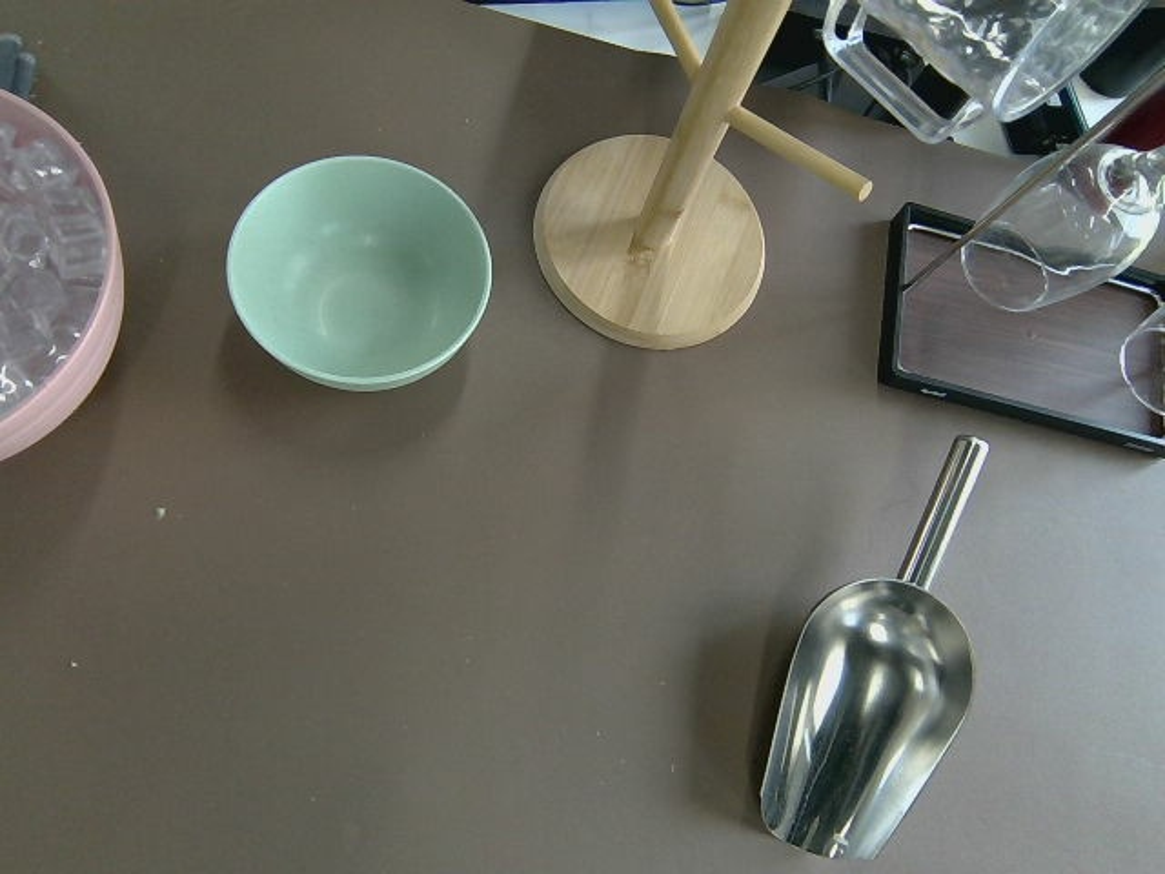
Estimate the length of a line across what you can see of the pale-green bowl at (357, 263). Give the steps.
Real size ≈ 13.5 cm
Edges: (253, 200), (465, 342)
Size in the image = √((465 - 253)² + (342 - 200)²) = 255 px
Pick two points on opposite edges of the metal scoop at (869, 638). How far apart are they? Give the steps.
Real size ≈ 8.9 cm
Edges: (806, 623), (971, 664)
Size in the image = √((971 - 806)² + (664 - 623)²) = 170 px
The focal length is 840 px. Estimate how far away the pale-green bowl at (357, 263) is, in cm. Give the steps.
Depth = focal length × real size / size in the image = 840 × 13.5 / 255 = 44.5 cm
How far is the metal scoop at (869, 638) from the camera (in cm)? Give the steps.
Depth = focal length × real size / size in the image = 840 × 8.9 / 170 = 44.0 cm
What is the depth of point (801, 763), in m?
0.439
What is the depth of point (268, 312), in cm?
44.9
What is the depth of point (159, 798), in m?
0.397
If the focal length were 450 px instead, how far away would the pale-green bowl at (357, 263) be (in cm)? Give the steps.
Depth = focal length × real size / size in the image = 450 × 13.5 / 255 = 23.8 cm
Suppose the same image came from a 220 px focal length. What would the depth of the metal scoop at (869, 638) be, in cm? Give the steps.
Depth = focal length × real size / size in the image = 220 × 8.9 / 170 = 11.5 cm
